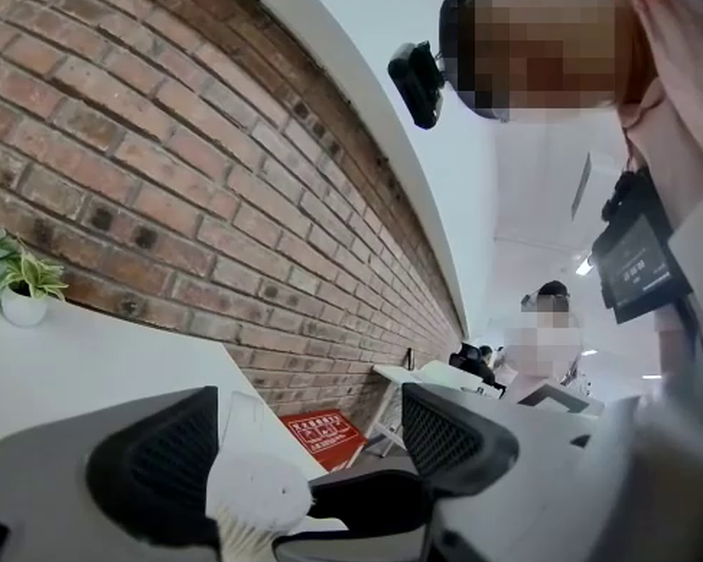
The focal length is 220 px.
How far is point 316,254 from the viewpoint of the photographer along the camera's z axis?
1.887 ft

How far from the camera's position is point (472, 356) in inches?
90.88

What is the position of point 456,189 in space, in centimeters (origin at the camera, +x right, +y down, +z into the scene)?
(50.9, -42.5, 97.1)

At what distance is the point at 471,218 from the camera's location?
4.459 ft

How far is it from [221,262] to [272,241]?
0.123 metres

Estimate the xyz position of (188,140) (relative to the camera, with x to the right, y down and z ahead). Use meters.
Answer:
(-0.266, -0.244, 0.266)

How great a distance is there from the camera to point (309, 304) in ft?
1.966

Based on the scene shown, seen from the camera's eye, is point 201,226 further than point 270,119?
No

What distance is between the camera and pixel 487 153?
1.563 metres

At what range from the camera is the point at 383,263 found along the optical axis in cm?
86.9

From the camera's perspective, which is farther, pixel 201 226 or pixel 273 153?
pixel 273 153

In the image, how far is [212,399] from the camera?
71mm

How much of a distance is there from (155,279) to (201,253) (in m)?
0.096

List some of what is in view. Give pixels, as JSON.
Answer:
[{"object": "container", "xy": [256, 493]}]

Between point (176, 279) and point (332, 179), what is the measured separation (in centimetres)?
45.0

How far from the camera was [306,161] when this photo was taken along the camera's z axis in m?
0.474

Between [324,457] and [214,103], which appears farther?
[324,457]

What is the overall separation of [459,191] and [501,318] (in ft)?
11.429
